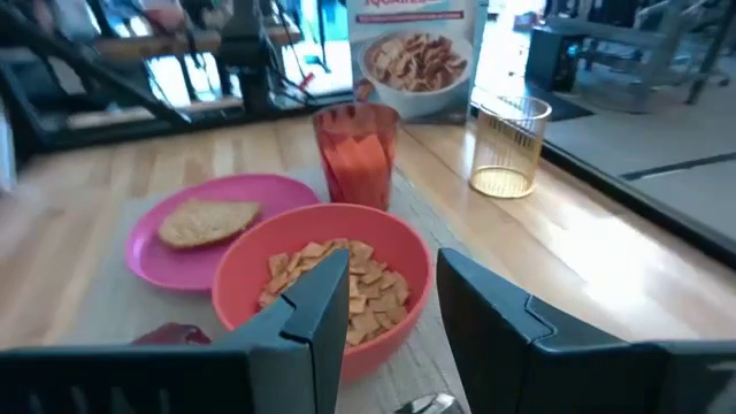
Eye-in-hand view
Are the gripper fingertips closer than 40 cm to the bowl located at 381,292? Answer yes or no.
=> Yes
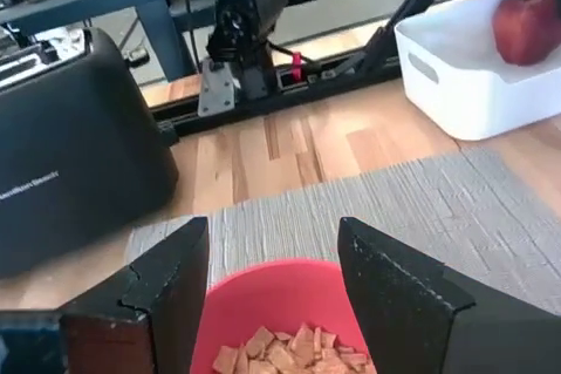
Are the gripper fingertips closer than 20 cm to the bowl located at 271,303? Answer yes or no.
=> Yes
